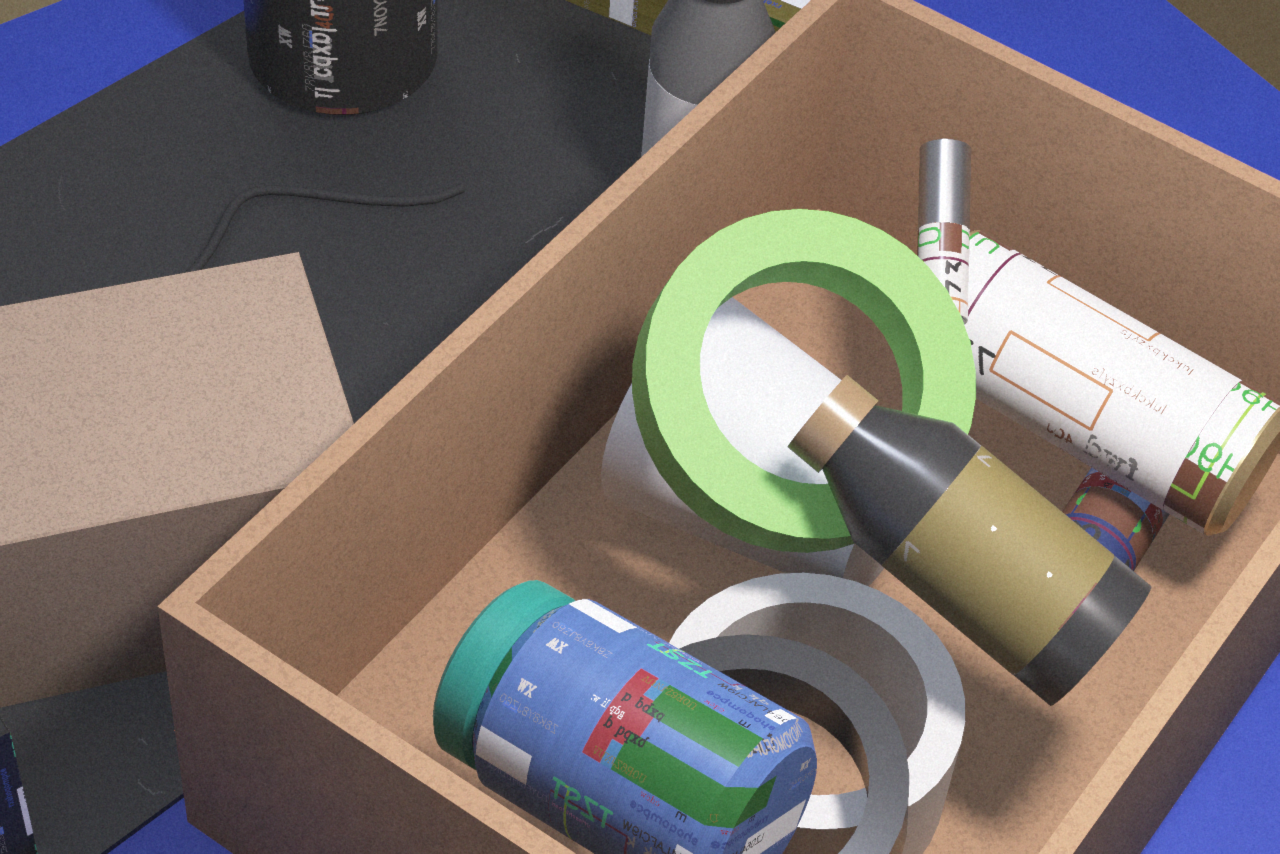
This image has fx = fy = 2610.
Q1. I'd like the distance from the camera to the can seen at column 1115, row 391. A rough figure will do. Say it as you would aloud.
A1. Ninety centimetres

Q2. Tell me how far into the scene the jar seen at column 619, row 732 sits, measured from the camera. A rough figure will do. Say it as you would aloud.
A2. Seventy-four centimetres

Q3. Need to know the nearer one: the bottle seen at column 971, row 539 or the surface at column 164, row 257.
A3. The bottle seen at column 971, row 539

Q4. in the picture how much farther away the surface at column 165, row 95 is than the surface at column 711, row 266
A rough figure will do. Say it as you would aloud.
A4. Twenty-three centimetres

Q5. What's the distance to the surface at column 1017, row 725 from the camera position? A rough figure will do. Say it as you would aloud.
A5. Ninety-one centimetres

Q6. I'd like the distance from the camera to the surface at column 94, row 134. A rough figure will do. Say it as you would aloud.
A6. One hundred seven centimetres

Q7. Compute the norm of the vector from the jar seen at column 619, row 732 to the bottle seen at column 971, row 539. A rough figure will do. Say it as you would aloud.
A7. Thirteen centimetres

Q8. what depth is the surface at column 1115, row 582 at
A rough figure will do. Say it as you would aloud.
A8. Eighty-one centimetres

